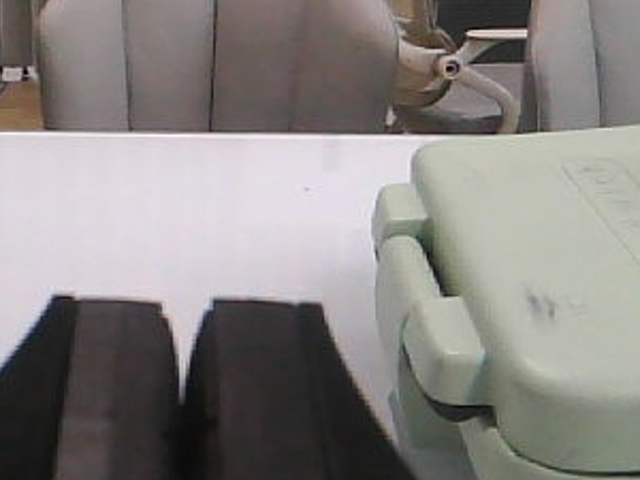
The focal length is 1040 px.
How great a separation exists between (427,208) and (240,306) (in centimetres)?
42.1

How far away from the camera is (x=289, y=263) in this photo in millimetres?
680

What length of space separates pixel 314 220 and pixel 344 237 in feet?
0.115

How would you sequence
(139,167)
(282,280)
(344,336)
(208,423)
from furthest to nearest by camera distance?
1. (139,167)
2. (282,280)
3. (344,336)
4. (208,423)

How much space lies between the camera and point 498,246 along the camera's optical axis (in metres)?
0.463

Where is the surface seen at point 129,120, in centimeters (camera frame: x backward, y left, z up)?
(-147.5, 27.3, 17.0)

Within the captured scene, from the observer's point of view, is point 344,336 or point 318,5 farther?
point 318,5

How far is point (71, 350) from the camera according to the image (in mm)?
103

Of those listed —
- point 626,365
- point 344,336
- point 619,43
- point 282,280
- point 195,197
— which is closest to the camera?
point 626,365

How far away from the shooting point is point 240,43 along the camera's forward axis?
1.485 meters

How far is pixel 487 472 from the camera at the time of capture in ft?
1.313

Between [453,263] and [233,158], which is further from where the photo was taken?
[233,158]

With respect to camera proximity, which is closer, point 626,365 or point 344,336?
point 626,365

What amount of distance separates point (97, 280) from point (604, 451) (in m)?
0.354

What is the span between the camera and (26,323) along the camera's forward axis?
1.913ft

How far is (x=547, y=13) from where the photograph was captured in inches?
52.68

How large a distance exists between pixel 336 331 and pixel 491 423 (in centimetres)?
19.9

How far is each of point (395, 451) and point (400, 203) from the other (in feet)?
1.491

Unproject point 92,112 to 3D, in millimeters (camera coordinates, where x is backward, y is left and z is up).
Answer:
(-1422, 314, 176)

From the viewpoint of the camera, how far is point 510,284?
1.417 ft

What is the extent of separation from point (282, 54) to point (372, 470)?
1.405 metres

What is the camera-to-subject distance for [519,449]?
386 millimetres

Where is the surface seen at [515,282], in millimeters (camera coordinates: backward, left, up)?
(-434, -76, -16)
